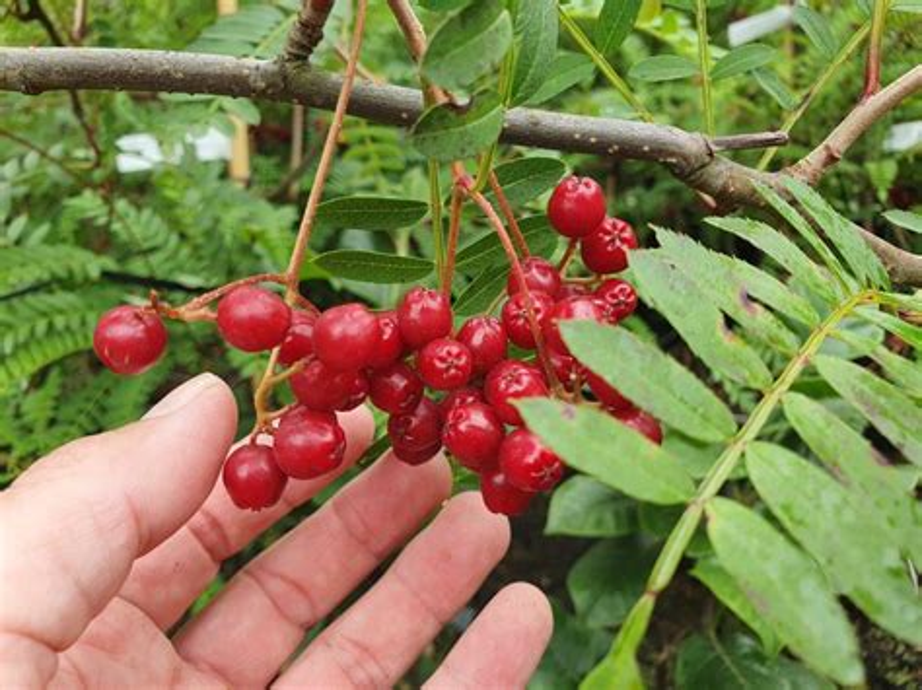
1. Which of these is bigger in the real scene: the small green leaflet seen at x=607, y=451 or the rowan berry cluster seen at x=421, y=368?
the rowan berry cluster
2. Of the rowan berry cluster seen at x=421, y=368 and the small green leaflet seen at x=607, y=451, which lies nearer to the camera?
the small green leaflet
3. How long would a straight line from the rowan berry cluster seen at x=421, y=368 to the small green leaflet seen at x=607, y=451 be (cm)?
7.0 centimeters
